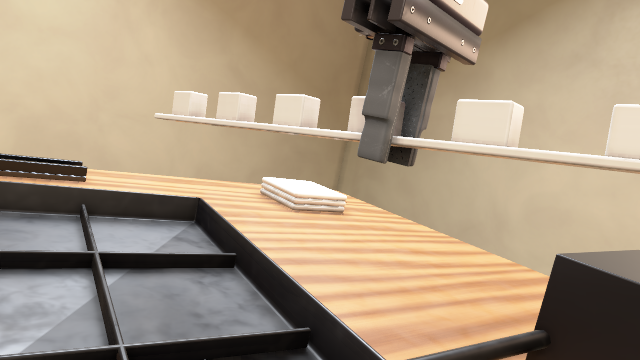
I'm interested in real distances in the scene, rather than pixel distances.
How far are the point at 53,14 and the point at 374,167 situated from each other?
2.062 m

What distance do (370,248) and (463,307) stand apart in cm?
22.4

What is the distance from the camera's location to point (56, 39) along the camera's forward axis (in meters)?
2.150

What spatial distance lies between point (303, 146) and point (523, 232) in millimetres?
1542

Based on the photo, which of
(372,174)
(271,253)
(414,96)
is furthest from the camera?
(372,174)

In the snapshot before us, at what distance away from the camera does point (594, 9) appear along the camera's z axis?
2.099m

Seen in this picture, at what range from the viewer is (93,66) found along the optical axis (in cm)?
227.0

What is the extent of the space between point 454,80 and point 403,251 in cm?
210.8

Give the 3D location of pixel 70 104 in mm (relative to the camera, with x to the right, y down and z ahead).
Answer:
(-1256, -380, 2248)

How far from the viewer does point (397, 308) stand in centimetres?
53.8

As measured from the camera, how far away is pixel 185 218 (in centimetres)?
68.7

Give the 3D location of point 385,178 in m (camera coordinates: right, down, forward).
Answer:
(0.448, -0.010, 3.052)

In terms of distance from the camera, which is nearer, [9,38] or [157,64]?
[9,38]

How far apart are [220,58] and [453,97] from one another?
1410mm

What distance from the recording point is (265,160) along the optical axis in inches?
118.33

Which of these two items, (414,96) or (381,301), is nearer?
(414,96)

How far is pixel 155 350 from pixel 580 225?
2.200 meters

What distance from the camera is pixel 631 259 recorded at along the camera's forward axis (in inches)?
17.66

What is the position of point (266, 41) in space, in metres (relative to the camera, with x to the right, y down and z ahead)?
(-0.336, -0.871, 2.807)

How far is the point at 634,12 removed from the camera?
197.0cm

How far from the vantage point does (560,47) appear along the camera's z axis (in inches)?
86.90

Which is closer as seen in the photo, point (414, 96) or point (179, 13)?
point (414, 96)

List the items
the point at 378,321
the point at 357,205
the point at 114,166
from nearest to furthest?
the point at 378,321 → the point at 357,205 → the point at 114,166
